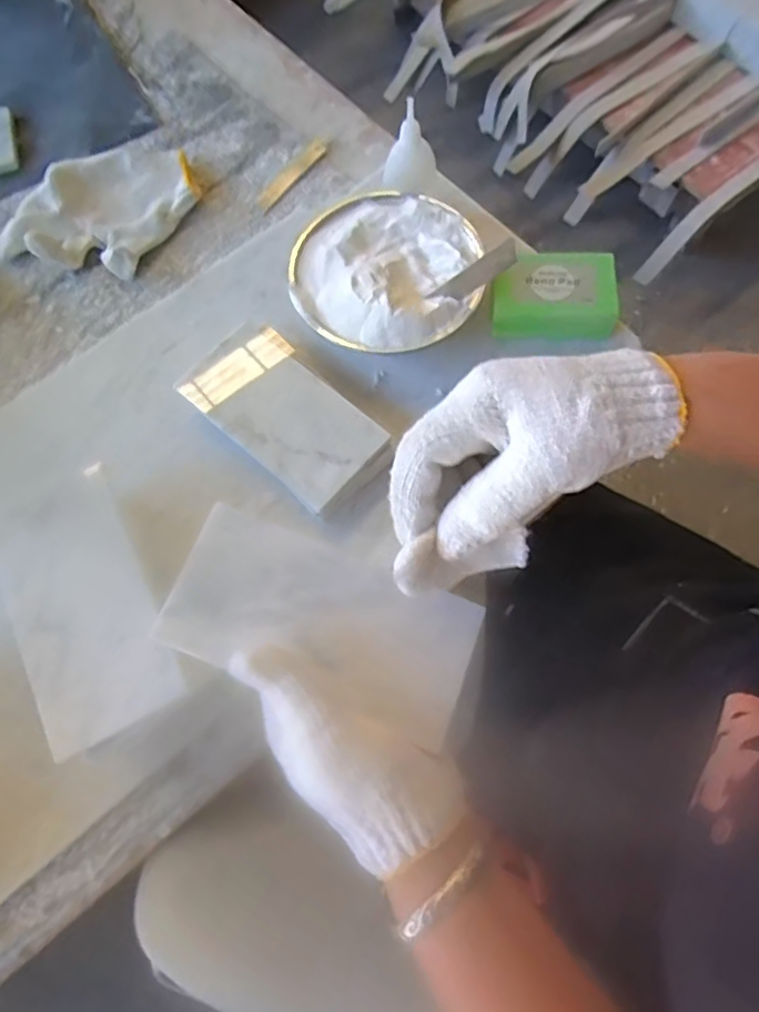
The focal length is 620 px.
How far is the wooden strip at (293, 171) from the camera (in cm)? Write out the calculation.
Edges: (324, 141), (259, 207)
Actual span ~ 8.7 cm
Apparent span = sqrt((324 - 259)**2 + (207 - 141)**2) = 93 px
Depth = focal length * actual span / apparent span = 620 * 8.7 / 93 = 58.0 cm
